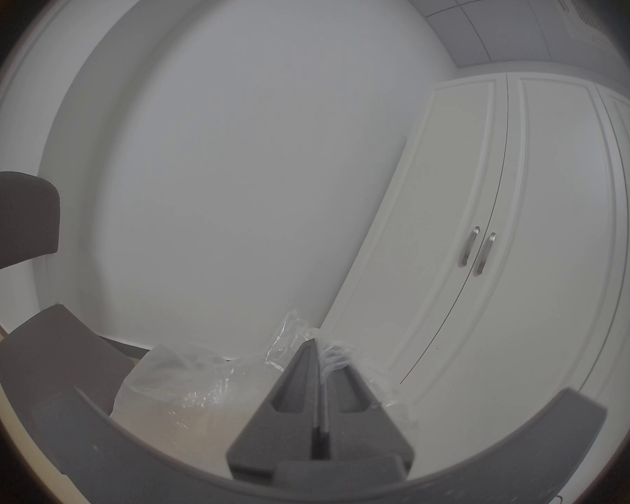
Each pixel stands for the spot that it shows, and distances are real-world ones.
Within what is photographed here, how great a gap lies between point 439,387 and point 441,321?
170 mm

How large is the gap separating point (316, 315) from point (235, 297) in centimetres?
47.6

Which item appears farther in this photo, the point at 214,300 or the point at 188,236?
the point at 214,300

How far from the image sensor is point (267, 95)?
523 mm

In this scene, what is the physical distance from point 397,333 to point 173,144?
0.93 metres

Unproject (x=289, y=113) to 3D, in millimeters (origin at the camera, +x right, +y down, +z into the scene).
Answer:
(-98, -528, 584)

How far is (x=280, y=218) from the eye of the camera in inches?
28.45

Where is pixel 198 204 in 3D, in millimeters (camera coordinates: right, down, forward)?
(-413, -169, 564)

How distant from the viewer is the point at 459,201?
1.353ft

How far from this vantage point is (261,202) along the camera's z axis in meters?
0.67

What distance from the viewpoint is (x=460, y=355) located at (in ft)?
1.02

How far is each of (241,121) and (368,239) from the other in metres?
0.63

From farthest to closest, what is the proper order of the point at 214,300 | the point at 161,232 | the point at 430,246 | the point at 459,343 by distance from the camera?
the point at 214,300, the point at 161,232, the point at 430,246, the point at 459,343

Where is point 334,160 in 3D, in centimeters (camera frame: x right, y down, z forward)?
(8.6, -39.9, 73.5)

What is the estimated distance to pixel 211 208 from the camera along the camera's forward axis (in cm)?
59.2

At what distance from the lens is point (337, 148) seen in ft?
2.36

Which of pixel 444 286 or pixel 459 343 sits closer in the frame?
pixel 459 343

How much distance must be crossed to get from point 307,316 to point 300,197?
0.61m

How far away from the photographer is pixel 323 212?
802mm

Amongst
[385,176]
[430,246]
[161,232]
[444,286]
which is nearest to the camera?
[444,286]

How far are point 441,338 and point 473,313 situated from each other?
0.10 m

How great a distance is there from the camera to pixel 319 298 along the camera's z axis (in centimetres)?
97.7

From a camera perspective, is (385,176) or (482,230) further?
(385,176)
